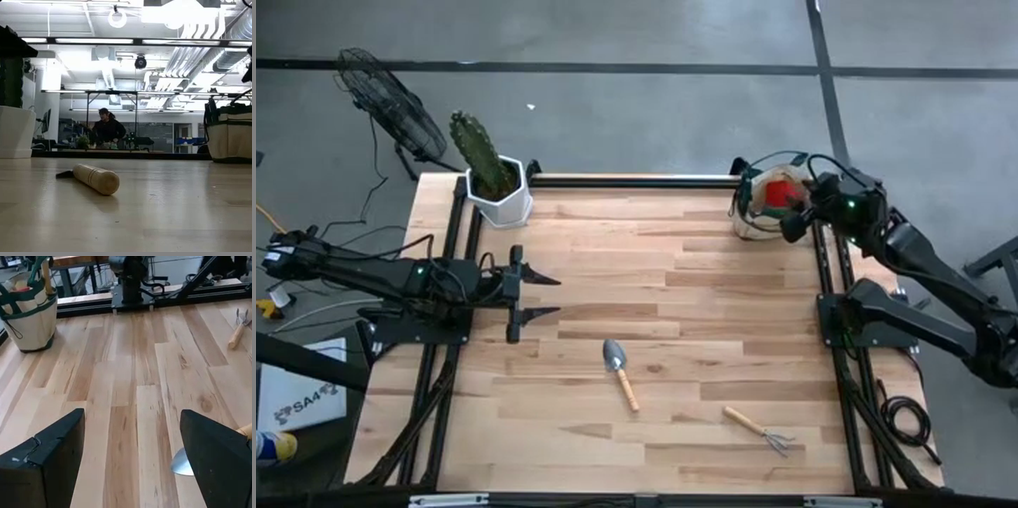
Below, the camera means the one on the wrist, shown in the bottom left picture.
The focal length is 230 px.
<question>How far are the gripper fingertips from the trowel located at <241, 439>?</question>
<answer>My estimate: 4.8 centimetres.</answer>
